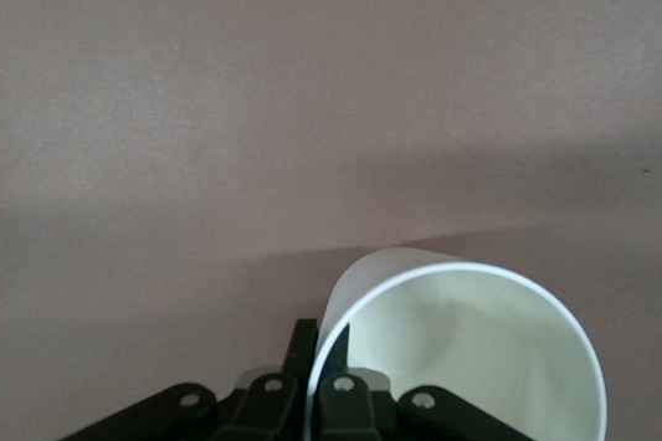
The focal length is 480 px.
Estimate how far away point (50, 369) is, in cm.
22.1
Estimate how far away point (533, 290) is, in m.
0.140
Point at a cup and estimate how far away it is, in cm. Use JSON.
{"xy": [472, 328], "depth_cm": 19.6}
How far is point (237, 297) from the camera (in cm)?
21.8
